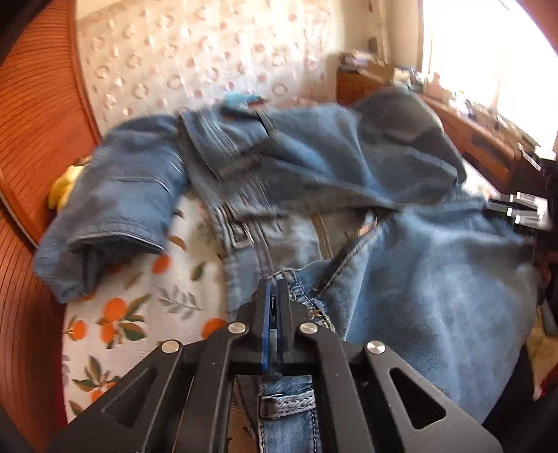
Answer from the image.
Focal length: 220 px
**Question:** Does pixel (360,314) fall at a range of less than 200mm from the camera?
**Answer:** yes

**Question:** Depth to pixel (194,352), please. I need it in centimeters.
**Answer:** I'd say 6.8cm.

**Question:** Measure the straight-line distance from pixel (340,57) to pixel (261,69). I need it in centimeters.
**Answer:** approx 81.0cm

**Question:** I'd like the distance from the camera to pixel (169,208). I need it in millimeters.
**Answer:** That's 185mm.

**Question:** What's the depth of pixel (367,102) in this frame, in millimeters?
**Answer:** Roughly 287mm.

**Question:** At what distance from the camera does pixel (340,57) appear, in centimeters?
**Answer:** 150.1cm or so.

